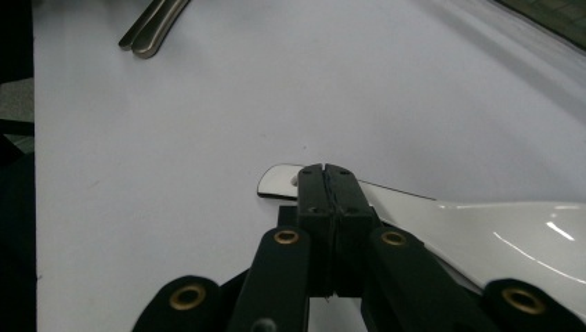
Query: What's the length of the vector from the white ceramic spoon at (498, 228) to the point at (245, 112)?
1. 12 cm 2. 18 cm 3. 27 cm
Result: 1.
Query: What's the range from the camera to the white ceramic spoon at (498, 228)?
1. 77 cm 2. 18 cm 3. 37 cm 4. 9 cm
Result: 4.
Query: what is distance between the point at (84, 190) and the point at (217, 114)
1. 8 cm 2. 4 cm
Result: 1.
Query: dist the point at (266, 108) to the point at (433, 103)?
1. 18 cm 2. 8 cm 3. 5 cm 4. 12 cm
Result: 2.
Query: From where this photo was taken, how far away is the point at (84, 190)?
1. 25 cm 2. 15 cm 3. 41 cm
Result: 2.
Query: Out of the point at (245, 112) and the point at (462, 140), which one is the farther away?
1. the point at (245, 112) 2. the point at (462, 140)
Result: 1.
